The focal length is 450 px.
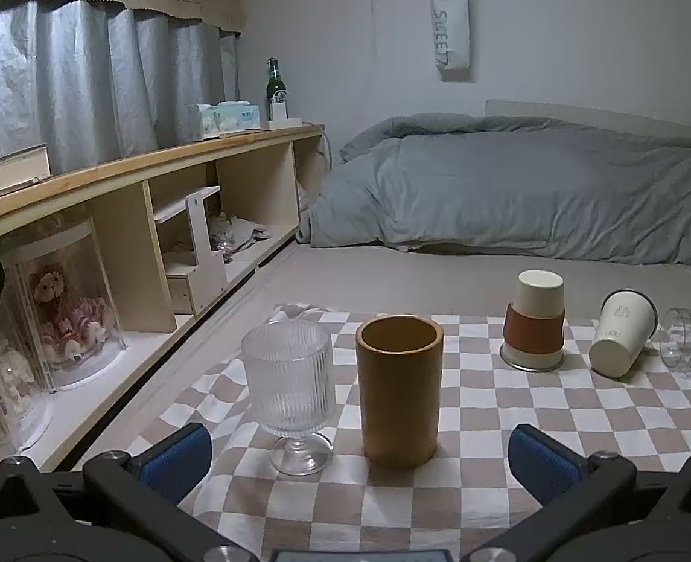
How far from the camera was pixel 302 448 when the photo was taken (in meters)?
0.395

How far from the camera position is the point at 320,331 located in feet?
1.215

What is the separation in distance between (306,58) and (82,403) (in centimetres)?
135.7

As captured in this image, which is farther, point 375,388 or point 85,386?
point 85,386

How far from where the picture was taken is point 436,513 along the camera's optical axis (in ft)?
1.052

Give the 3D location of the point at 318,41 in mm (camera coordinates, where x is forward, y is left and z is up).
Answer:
(1431, 99, 848)

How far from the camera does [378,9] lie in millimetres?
1351

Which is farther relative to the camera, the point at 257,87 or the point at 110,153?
the point at 257,87

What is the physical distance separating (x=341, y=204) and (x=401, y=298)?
1.316 feet

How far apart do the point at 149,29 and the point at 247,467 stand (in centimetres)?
114.5

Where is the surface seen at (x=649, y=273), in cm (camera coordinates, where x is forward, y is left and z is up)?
(97.2, -78.0, 3.7)

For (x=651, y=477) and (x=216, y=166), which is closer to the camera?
(x=651, y=477)

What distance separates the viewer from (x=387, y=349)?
380 mm

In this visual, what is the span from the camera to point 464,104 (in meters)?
1.414

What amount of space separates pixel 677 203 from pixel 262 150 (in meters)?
1.244

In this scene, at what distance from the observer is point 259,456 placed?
392 millimetres

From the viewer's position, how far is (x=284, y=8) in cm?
141.1

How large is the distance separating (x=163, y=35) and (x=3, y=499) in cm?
132.5

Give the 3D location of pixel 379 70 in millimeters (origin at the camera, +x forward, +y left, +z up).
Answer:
(1428, -109, 726)

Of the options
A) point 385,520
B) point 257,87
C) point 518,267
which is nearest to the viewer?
point 385,520

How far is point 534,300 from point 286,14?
1.426 metres

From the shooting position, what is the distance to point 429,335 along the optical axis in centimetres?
36.7

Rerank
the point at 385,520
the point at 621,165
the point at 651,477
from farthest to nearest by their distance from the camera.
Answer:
the point at 621,165, the point at 385,520, the point at 651,477
